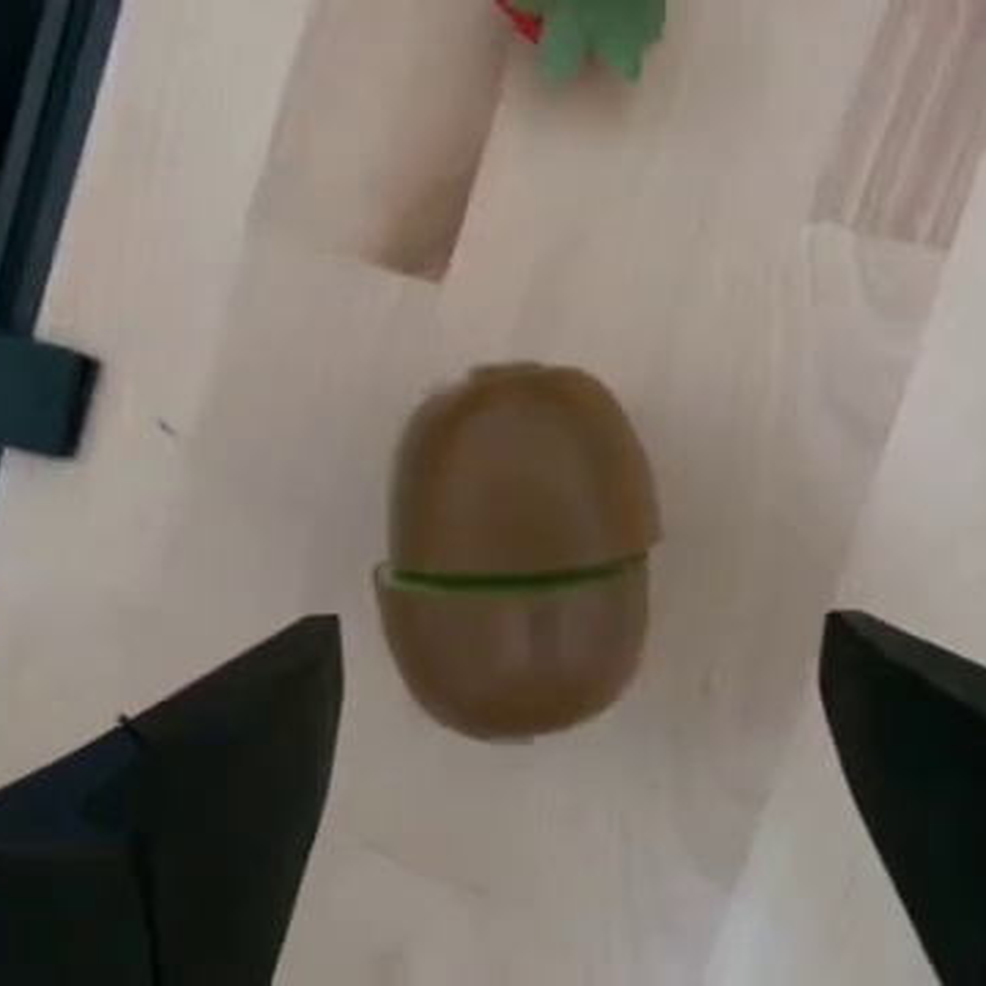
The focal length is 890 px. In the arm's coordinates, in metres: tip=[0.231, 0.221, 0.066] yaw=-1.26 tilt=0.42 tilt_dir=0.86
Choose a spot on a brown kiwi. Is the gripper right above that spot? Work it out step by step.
Brown kiwi: at (524, 524)
Going straight down, the gripper lands at: (606, 615)
Error right in the picture ≈ -0.012 m
Error up in the picture ≈ 0.014 m
Picture right, in the arm's axes = (cos(yaw), sin(yaw)) = (cos(-1.26), sin(-1.26)) = (0.306, -0.952)
Picture up, in the arm's axes = (-sin(yaw), cos(yaw)) = (0.952, 0.306)
Move = error right × picture right + error up × picture up = -0.012 × (0.306, -0.952) + 0.014 × (0.952, 0.306) = (0.010, 0.016) m
Goal = tip + move = (0.231, 0.221) + (0.010, 0.016) = (0.241, 0.237) m
Distance to move = √(0.010² + 0.016²) = 0.019 m
Lined up (within 0.02 m)? 0.019 < 0.02, so yes
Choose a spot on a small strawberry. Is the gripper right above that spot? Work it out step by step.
Small strawberry: at (565, 39)
Going straight down, the gripper lands at: (606, 615)
Error right in the picture ≈ -0.008 m
Error up in the picture ≈ 0.101 m
Picture right, in the arm's axes = (cos(yaw), sin(yaw)) = (cos(-1.26), sin(-1.26)) = (0.306, -0.952)
Picture up, in the arm's axes = (-sin(yaw), cos(yaw)) = (0.952, 0.306)
Move = error right × picture right + error up × picture up = -0.008 × (0.306, -0.952) + 0.101 × (0.952, 0.306) = (0.094, 0.039) m
Goal = tip + move = (0.231, 0.221) + (0.094, 0.039) = (0.325, 0.260) m
Distance to move = √(0.094² + 0.039²) = 0.102 m
Lined up (within 0.02 m)? 0.102 ≥ 0.02, so no
